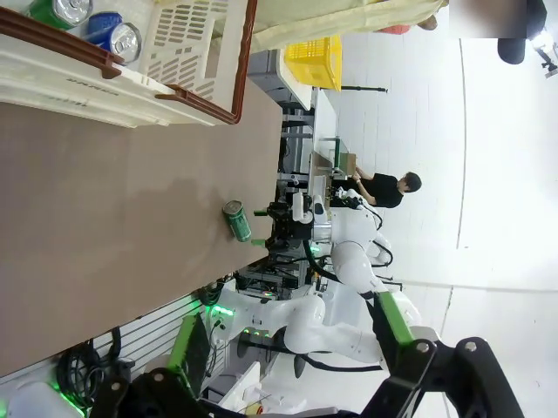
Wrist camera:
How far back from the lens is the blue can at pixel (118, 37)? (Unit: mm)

about 266 millimetres

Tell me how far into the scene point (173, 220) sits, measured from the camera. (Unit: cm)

about 64.1 centimetres

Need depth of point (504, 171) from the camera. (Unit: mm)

about 3905 millimetres

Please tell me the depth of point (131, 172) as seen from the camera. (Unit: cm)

about 50.3 centimetres

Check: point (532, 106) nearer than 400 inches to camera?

yes

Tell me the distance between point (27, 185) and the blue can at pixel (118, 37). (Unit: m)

about 0.218 metres

